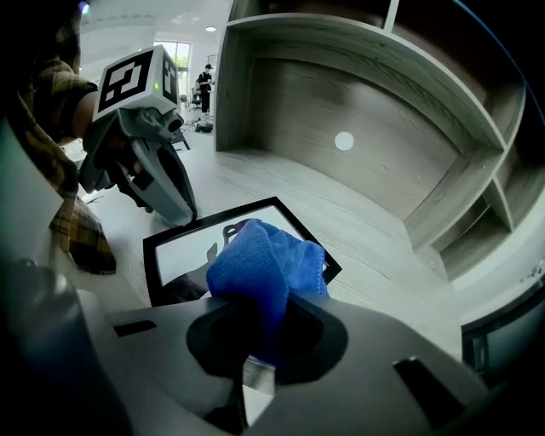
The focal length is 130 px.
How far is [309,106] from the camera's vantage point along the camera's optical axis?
0.871 feet

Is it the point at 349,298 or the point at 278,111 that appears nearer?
the point at 349,298

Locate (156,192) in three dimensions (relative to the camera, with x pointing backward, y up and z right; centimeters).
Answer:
(-9.8, 2.7, -11.2)

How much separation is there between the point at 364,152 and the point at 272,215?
1.009ft

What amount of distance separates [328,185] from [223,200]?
10.43 inches

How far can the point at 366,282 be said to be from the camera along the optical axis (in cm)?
15.8

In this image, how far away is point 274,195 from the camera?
243 mm

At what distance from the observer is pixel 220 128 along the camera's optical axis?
0.964 feet

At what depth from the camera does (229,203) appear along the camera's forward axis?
20.6 cm

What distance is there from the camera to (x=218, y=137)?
1.005ft

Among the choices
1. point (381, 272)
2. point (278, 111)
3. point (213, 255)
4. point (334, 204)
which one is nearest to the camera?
point (213, 255)

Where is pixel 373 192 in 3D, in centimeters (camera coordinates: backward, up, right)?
(-32.2, 8.3, 30.3)

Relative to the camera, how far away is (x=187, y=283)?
11.3 centimetres

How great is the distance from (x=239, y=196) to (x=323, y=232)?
0.518 ft

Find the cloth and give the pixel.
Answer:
[268,265]

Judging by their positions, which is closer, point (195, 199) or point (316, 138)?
point (195, 199)

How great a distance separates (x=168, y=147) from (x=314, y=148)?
0.351m

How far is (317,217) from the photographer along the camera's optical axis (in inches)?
8.92
